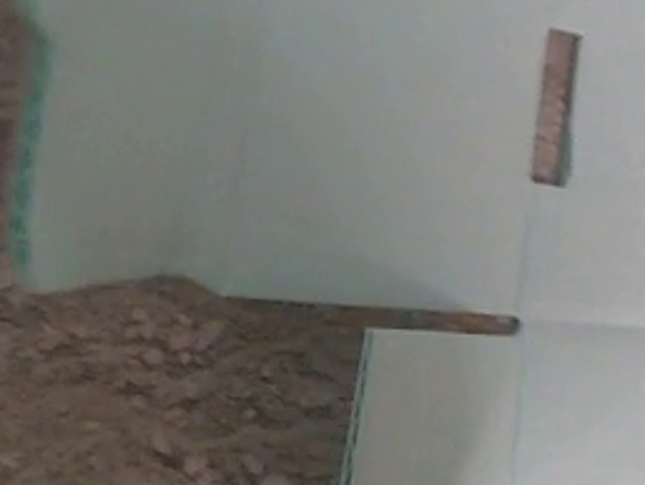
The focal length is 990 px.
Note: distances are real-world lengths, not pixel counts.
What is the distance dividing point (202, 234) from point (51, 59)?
24mm

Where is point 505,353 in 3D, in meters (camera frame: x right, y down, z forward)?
(0.024, 0.014, 0.126)

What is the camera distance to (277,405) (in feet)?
0.388

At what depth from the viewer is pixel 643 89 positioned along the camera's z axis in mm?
131

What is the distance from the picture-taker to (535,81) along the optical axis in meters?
0.126

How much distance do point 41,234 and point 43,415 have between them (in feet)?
0.063

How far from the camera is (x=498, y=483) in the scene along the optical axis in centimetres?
12.5

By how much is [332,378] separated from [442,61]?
0.041 metres

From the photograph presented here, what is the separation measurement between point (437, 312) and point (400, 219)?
1.3 cm

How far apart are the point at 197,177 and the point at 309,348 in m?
0.024

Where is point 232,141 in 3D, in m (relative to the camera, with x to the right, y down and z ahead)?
(-0.010, -0.011, 0.114)

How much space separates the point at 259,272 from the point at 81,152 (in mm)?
23

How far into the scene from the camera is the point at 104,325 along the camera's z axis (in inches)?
4.42

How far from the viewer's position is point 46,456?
0.364 feet

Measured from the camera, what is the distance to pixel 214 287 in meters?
0.115

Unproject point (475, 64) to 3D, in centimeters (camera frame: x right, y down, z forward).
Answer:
(1.9, -2.2, 12.3)

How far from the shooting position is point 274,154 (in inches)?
4.57

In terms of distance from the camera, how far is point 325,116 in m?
0.118
